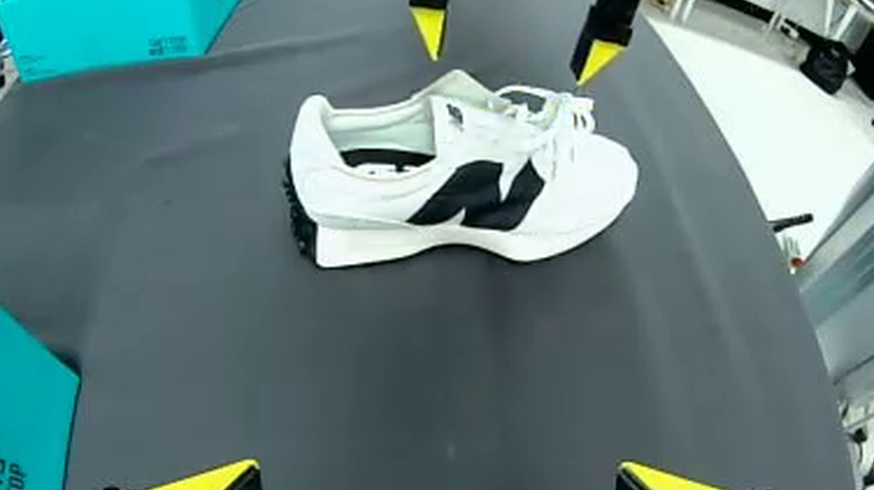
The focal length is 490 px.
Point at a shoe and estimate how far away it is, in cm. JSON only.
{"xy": [463, 163], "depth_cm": 31.6}
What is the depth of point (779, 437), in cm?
33.2
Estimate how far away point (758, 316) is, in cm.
39.5
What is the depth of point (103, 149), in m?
0.40
